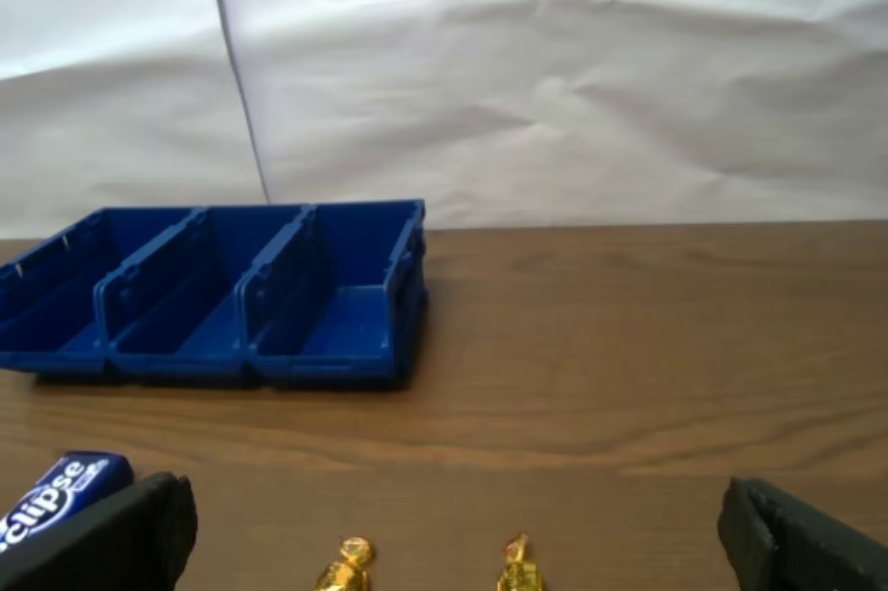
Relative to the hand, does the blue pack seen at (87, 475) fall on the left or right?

Left

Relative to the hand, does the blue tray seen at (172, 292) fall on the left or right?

Left

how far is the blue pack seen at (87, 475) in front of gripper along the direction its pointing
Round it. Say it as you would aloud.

Six inches

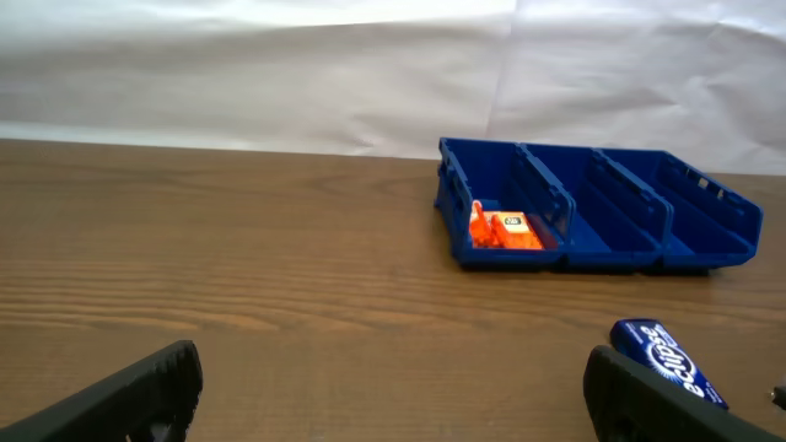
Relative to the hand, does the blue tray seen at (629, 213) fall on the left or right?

Right

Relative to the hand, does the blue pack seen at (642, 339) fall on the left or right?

Right

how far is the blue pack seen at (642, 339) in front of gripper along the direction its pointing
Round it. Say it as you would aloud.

Seven inches

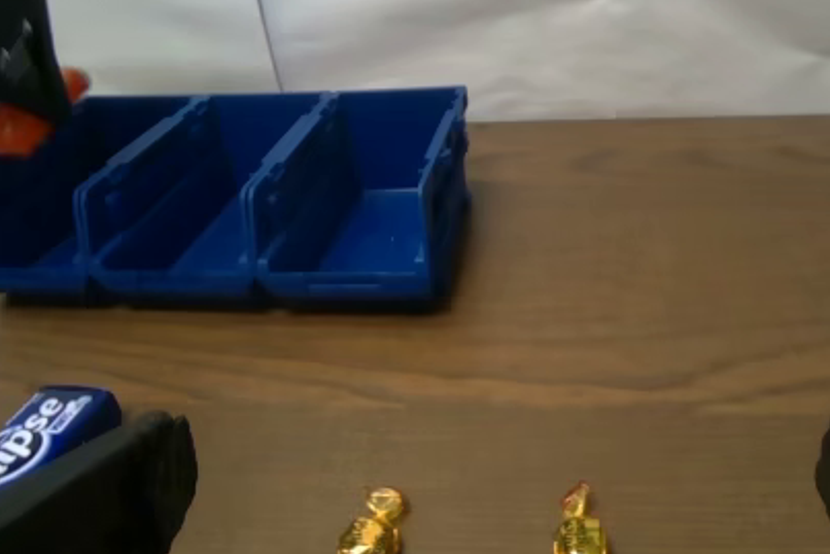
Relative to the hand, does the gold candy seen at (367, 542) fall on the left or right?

Left

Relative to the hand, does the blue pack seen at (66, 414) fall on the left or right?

Left

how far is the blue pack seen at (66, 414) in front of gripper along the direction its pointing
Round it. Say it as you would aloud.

Six inches

